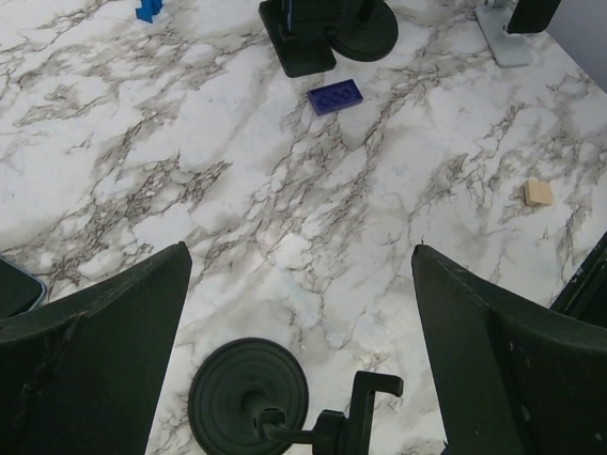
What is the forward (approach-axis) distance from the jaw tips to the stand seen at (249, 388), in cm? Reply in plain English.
The gripper's remaining advance to be level with the stand seen at (249, 388) is 3.5 centimetres.
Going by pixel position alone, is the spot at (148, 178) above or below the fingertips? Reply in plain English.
The spot at (148, 178) appears above the fingertips in the camera image.
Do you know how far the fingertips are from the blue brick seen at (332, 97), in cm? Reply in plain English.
The straight-line distance between the gripper tips and the blue brick seen at (332, 97) is 39.9 centimetres.
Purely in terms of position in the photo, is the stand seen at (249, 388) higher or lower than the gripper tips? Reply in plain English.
In the photo, the stand seen at (249, 388) appears lower than the gripper tips.
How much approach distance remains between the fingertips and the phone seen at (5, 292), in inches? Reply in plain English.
Along the tool axis, the phone seen at (5, 292) sits beyond the tool tip by 3.7 inches.
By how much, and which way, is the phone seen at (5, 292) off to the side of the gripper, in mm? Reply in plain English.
Taken left-right from the claw, the phone seen at (5, 292) is located 272 millimetres to the left.
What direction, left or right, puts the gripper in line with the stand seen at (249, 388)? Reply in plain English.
Relative to my fingers, the stand seen at (249, 388) is on my left.
